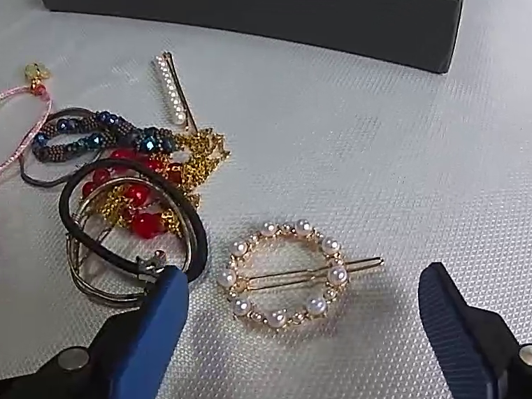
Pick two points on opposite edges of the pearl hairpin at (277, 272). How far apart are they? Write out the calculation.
Actual size ≈ 3.8 cm
Endpoints: (230, 248), (335, 301)
Apparent size = √((335 − 230)² + (301 − 248)²) = 118 px
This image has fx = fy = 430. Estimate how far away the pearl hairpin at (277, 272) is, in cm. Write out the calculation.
Distance from the camera = focal length × actual size / apparent size = 430 × 3.8 / 118 = 13.8 cm
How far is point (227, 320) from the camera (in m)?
0.13
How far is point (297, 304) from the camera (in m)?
0.13
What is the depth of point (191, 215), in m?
0.14
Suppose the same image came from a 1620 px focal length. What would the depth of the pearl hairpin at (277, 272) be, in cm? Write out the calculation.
Distance from the camera = focal length × actual size / apparent size = 1620 × 3.8 / 118 = 52.2 cm
